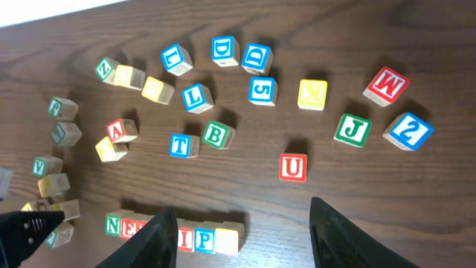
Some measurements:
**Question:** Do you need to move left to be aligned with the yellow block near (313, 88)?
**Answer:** No

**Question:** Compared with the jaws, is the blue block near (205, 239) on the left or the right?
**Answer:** Left

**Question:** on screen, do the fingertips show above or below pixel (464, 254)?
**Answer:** Above

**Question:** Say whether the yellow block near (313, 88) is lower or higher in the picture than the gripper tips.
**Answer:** Higher

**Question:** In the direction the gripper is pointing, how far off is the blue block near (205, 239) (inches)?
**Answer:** Roughly 6.1 in

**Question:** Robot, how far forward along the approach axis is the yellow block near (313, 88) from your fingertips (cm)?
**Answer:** Roughly 20.3 cm

